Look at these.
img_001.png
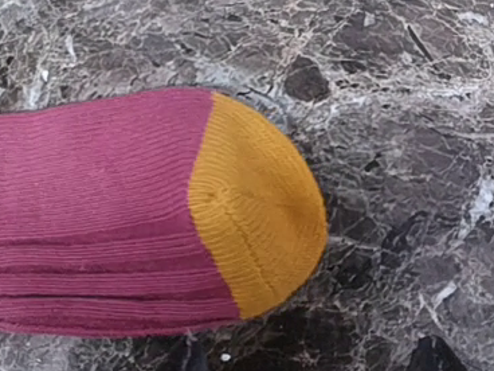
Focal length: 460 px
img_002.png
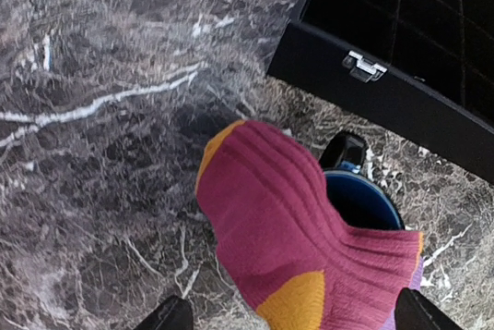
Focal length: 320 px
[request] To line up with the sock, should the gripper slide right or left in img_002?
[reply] Right.
